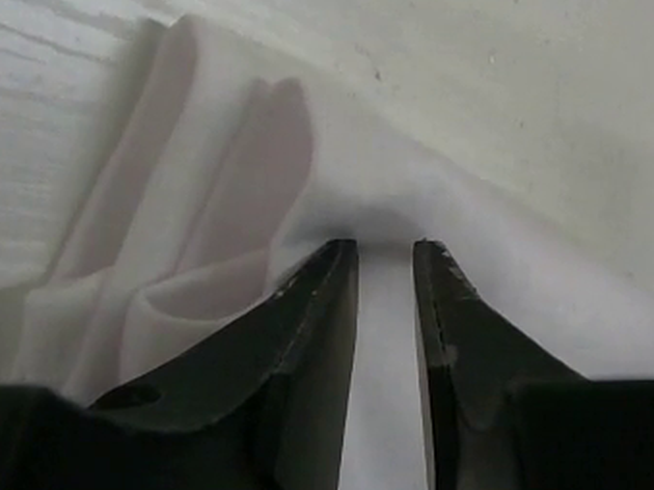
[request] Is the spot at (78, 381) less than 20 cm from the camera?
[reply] yes
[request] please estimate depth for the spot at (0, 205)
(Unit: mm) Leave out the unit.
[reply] 121
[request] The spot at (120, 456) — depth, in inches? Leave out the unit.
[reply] 1.7
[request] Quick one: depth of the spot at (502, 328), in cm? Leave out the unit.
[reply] 9.5
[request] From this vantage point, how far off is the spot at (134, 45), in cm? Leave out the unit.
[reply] 13.0
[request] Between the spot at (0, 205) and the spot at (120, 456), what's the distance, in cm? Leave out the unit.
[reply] 8.9
